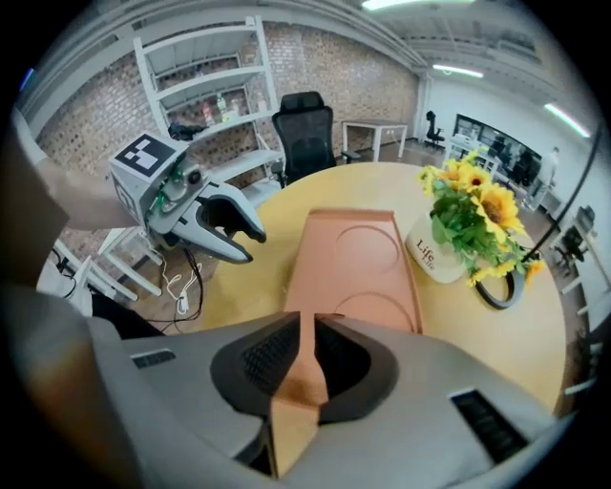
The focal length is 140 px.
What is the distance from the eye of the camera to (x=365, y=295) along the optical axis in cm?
12.7

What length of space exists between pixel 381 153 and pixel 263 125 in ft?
8.111

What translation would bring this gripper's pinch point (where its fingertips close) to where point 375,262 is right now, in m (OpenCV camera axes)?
(0.084, -0.029, 0.044)

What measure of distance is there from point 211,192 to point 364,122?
8.593ft

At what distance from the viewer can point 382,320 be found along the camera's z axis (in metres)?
0.107

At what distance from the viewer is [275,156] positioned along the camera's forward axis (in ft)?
4.094

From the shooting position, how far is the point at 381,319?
108mm

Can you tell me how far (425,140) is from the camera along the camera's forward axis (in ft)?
10.203

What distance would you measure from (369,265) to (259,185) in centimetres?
187.8

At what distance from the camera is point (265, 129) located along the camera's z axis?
1.524 meters

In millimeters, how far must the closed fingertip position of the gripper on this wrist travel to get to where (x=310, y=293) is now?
34

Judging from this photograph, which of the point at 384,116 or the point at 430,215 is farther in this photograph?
the point at 384,116

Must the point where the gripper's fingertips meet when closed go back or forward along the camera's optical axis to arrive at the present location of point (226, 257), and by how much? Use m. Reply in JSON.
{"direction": "forward", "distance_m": 0.047}

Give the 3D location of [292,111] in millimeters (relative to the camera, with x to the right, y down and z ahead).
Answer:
(-109, -1007, 895)

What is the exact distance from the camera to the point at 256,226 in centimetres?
18.0

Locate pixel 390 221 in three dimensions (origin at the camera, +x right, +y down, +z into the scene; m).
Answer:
(0.121, -0.027, 0.188)

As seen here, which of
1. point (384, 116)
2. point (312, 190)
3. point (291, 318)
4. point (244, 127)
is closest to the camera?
point (291, 318)

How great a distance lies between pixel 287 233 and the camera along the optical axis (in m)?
0.300

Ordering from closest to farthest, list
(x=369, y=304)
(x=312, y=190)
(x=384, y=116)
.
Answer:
(x=369, y=304) → (x=312, y=190) → (x=384, y=116)

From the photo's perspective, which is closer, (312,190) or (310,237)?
(310,237)

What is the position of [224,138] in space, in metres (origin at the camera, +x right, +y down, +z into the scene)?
(-0.939, -1.176, 1.314)

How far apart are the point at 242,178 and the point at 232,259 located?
1891 millimetres

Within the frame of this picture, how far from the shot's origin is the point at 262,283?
8.96 inches

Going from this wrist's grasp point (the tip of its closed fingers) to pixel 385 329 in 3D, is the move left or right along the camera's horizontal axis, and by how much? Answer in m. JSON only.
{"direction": "right", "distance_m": 0.059}

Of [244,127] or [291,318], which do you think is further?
[244,127]

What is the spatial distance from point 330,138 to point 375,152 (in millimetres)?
1270

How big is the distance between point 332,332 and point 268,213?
1.073 feet
